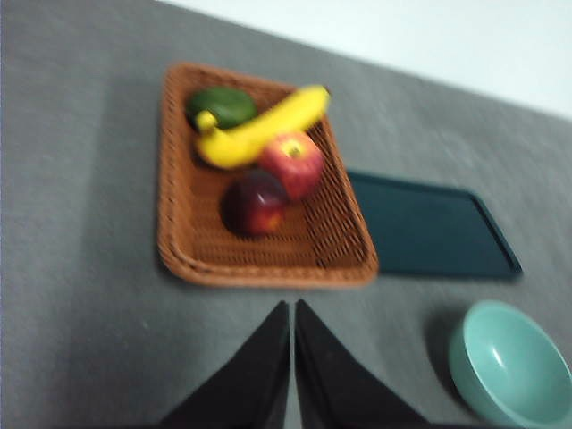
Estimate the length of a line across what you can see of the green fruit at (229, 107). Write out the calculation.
True size ≈ 8.0 cm
Edge pixels: (185, 107), (256, 107)
Size in pixels = 256 − 185 = 71 px
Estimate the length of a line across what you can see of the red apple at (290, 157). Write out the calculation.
True size ≈ 6.5 cm
Edge pixels: (273, 140), (317, 185)
Size in pixels = √((317 − 273)² + (185 − 140)²) = 63 px
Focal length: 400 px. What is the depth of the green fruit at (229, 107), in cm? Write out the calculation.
Distance = focal length × true size ÷ size in pixels = 400 × 8.0 ÷ 71 = 45.1 cm
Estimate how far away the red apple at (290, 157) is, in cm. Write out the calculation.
Distance = focal length × true size ÷ size in pixels = 400 × 6.5 ÷ 63 = 41.3 cm
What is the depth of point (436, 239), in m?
0.53
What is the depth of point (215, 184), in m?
0.43
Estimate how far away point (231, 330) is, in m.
0.35
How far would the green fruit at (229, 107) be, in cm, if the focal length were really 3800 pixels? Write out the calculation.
Distance = focal length × true size ÷ size in pixels = 3800 × 8.0 ÷ 71 = 428.2 cm
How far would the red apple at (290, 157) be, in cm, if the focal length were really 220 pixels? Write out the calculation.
Distance = focal length × true size ÷ size in pixels = 220 × 6.5 ÷ 63 = 22.7 cm
